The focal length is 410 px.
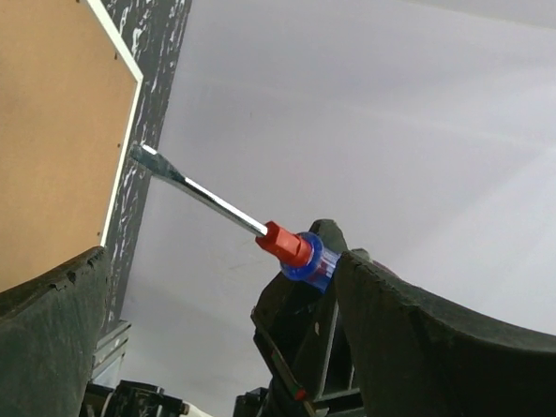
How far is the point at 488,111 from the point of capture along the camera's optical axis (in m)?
0.82

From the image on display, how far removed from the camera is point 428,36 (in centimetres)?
82.5

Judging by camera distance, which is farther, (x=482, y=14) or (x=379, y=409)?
(x=482, y=14)

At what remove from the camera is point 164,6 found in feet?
1.95

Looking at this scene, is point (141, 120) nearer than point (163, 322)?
Yes

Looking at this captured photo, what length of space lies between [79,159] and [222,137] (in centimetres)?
42.2

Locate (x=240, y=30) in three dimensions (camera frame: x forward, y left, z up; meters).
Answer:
(0.806, 0.076, 0.356)

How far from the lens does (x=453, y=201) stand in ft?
2.63

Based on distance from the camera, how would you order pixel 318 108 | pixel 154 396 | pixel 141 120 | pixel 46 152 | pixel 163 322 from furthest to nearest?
pixel 318 108 → pixel 163 322 → pixel 141 120 → pixel 154 396 → pixel 46 152

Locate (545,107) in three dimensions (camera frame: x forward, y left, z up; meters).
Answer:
(0.821, -0.498, 0.190)

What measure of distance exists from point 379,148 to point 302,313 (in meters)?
0.62

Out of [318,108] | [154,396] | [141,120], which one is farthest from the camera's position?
[318,108]

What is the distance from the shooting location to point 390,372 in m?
0.10

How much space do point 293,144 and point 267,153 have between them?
0.05 meters

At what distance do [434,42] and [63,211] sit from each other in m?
0.76

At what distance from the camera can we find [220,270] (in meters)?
0.76

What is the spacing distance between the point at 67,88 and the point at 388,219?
618 mm

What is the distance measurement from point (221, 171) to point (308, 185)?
168mm

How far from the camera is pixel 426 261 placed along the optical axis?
79.1cm

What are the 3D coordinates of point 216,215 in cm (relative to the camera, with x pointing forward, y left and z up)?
(76.6, 11.9, -1.4)

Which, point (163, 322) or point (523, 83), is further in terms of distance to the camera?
point (523, 83)

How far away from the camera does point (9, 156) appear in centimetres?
26.4

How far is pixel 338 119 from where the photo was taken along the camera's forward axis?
2.635ft
